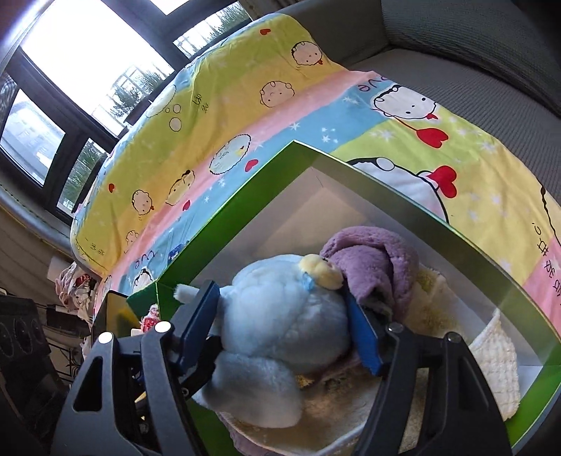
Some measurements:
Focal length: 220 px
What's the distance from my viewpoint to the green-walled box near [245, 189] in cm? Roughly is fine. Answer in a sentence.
Its depth is about 19 cm.
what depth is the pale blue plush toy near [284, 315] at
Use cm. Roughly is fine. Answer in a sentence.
That's 9 cm.
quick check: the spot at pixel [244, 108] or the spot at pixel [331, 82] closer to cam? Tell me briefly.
Should be the spot at pixel [331, 82].
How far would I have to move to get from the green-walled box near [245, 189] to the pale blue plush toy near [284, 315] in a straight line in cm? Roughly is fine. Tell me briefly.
Just about 13 cm.
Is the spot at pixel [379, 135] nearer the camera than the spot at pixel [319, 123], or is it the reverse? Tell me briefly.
The spot at pixel [379, 135], by the look of it.
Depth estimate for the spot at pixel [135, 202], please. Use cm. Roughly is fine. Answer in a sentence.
The spot at pixel [135, 202] sits about 48 cm away.
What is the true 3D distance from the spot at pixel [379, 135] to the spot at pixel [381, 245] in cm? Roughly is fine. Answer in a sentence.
My estimate is 18 cm.
